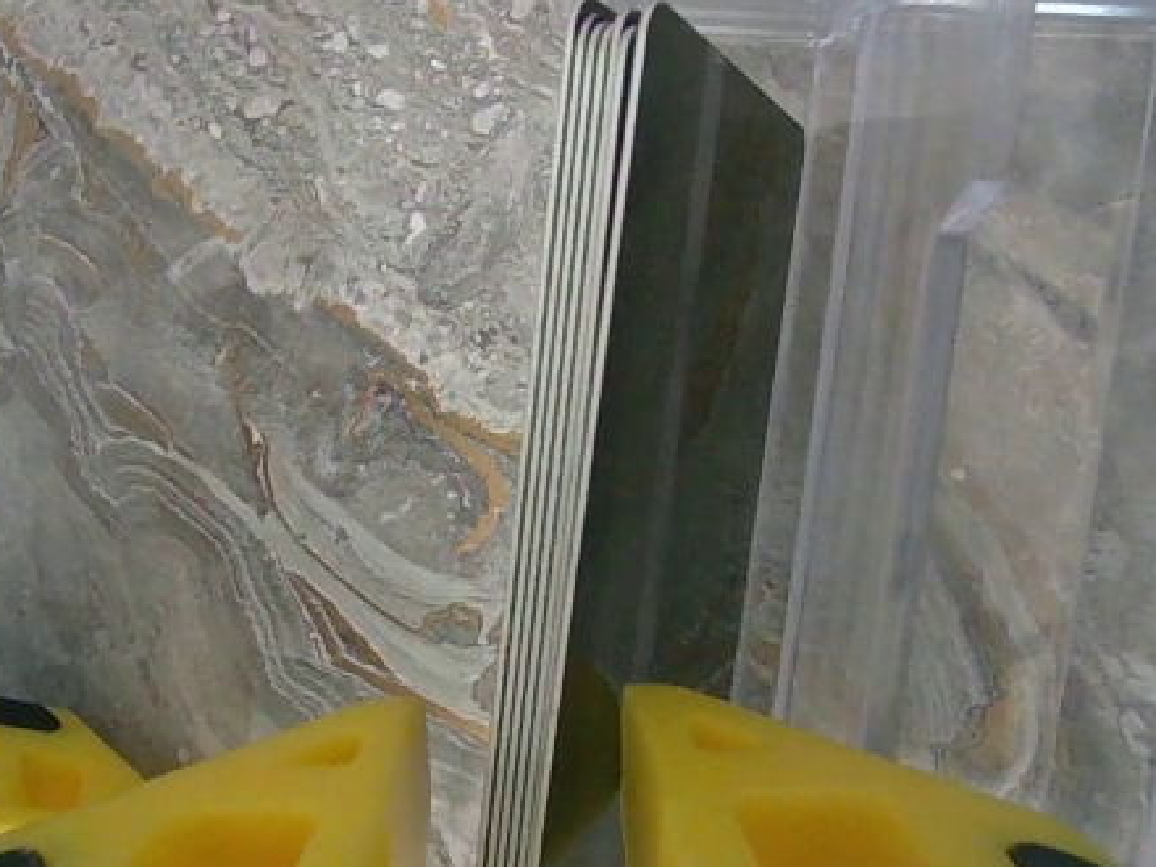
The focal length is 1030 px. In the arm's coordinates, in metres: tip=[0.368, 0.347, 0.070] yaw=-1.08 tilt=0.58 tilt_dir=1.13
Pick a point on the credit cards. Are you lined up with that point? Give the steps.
Credit cards: pixel (655, 455)
Going straight down, the gripper lands at: (524, 739)
Error right in the image ≈ 0.013 m
Error up in the image ≈ 0.026 m
Image right, in the arm's axes = (cos(yaw), sin(yaw)) = (cos(-1.08), sin(-1.08)) = (0.471, -0.882)
Image up, in the arm's axes = (-sin(yaw), cos(yaw)) = (0.882, 0.471)
Move = error right · image right + error up · image up = 0.013 · (0.471, -0.882) + 0.026 · (0.882, 0.471) = (0.029, 0.001) m
Goal = tip + move = (0.368, 0.347) + (0.029, 0.001) = (0.397, 0.348) m
Distance to move = √(0.029² + 0.001²) = 0.029 m
Lined up (within 0.02 m)? 0.029 ≥ 0.02, so no
